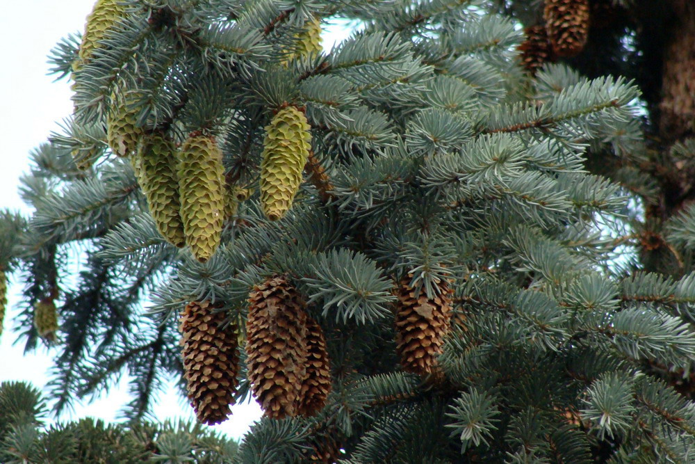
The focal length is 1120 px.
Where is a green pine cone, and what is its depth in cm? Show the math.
Pixel: (201, 194)
Endpoints: (198, 133), (203, 261)
Size in pixels = √((203 - 198)² + (261 - 133)²) = 128 px
True size ≈ 8.4 cm
Depth = focal length · true size / size in pixels = 1120 · 8.4 / 128 = 73.5 cm
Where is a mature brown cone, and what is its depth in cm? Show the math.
Pixel: (276, 346)
Endpoints: (275, 275), (278, 417)
Size in pixels = √((278 - 275)² + (417 - 275)²) = 142 px
True size ≈ 9.4 cm
Depth = focal length · true size / size in pixels = 1120 · 9.4 / 142 = 74.1 cm
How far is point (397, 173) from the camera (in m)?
0.77
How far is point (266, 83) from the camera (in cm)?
74.2
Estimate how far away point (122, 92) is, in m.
0.72
